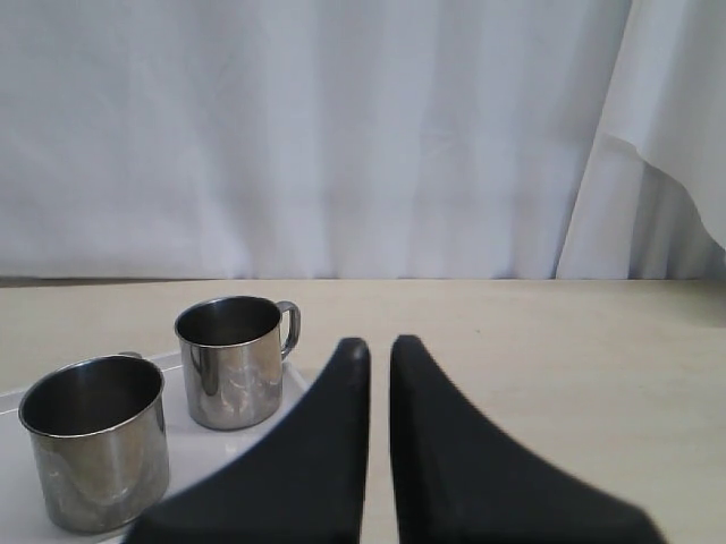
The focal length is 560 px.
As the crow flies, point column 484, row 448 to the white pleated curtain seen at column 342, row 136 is 61cm.
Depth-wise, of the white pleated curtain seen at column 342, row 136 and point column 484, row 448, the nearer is point column 484, row 448.
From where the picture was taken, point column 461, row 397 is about 9cm away.
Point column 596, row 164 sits 70cm from the camera.
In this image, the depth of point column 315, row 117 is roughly 64cm.
